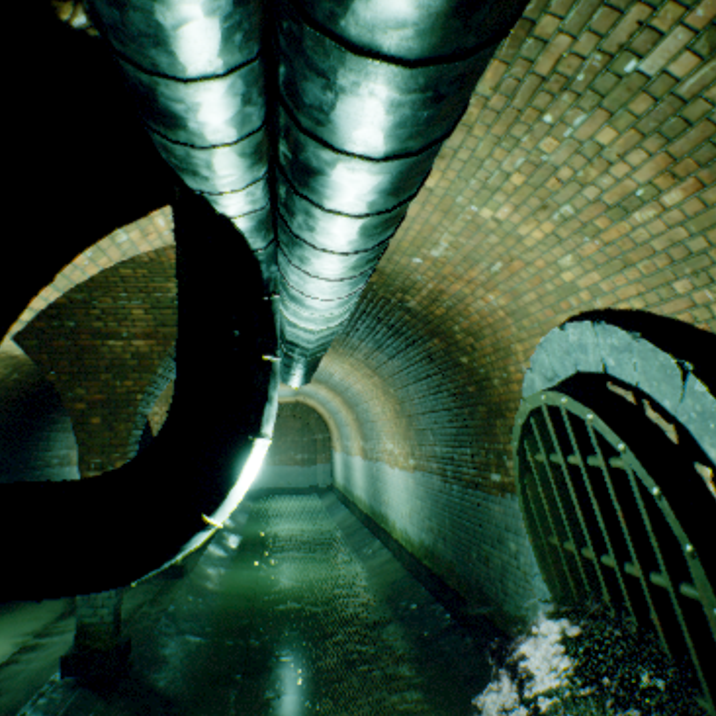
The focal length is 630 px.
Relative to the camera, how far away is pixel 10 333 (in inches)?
149

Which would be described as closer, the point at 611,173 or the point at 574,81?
the point at 574,81

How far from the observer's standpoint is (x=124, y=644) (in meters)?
7.84

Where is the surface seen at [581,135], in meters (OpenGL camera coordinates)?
(1.17, 1.17, -3.15)

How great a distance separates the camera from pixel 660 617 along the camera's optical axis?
159 inches

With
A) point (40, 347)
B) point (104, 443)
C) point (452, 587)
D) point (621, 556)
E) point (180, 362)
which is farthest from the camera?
point (452, 587)

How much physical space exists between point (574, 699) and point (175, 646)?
5.75m

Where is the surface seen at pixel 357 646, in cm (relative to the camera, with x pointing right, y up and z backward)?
(-2, -421, -977)

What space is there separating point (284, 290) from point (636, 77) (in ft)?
7.90

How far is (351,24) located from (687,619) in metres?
3.81

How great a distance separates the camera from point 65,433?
2038 cm

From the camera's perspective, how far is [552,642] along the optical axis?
572cm

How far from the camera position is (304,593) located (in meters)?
13.0

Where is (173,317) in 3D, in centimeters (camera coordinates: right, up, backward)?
(-214, 50, -725)

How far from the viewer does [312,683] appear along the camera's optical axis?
8.40 m

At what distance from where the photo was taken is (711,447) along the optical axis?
342cm

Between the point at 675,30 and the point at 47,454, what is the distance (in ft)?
66.7

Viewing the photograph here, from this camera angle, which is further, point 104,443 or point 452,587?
point 452,587

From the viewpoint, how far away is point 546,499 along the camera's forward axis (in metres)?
5.26

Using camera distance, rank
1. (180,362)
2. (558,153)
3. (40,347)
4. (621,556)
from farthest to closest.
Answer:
1. (40,347)
2. (621,556)
3. (180,362)
4. (558,153)

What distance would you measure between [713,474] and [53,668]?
317 inches

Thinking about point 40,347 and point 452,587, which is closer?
point 40,347

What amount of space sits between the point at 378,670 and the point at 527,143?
722 centimetres
